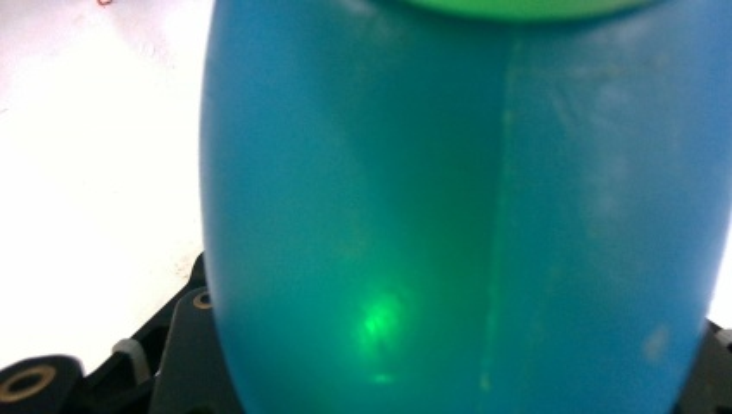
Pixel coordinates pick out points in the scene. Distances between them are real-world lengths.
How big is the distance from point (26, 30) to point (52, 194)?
5.44 inches

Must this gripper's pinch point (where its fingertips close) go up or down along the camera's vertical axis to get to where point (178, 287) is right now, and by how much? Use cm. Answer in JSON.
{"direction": "down", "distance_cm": 3.5}

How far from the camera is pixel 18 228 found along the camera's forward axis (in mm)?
204

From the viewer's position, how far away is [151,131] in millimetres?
226

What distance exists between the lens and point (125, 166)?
0.714 feet

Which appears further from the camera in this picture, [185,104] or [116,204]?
[185,104]

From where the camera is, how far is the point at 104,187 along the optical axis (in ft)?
0.70

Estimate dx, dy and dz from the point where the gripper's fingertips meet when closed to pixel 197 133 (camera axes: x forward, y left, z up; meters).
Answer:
(0.113, 0.110, 0.050)

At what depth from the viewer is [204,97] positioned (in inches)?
8.89

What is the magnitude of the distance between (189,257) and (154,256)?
0.061ft

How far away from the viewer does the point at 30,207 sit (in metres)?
0.21

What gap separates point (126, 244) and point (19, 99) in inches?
5.27

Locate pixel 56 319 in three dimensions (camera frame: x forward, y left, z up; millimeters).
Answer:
(185, 154, -57)

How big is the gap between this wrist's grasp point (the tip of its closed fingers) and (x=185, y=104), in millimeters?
186

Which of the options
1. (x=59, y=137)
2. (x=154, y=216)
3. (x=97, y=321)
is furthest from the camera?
(x=59, y=137)

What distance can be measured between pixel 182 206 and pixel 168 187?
1.5 centimetres

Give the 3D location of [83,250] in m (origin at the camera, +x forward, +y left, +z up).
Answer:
(0.199, 0.150, -0.024)

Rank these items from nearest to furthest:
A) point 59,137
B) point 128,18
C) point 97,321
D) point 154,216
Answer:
point 97,321 → point 154,216 → point 59,137 → point 128,18

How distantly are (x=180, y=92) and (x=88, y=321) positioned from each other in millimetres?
142

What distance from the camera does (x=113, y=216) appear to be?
0.21 meters

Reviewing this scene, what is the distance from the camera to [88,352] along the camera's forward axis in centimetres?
17.9

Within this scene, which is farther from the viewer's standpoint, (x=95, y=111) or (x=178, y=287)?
(x=95, y=111)

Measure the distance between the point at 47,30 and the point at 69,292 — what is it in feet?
0.64

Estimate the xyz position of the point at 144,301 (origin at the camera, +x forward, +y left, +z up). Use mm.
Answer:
(188, 112, -48)

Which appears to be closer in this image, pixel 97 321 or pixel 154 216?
pixel 97 321

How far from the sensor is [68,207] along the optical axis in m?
0.21
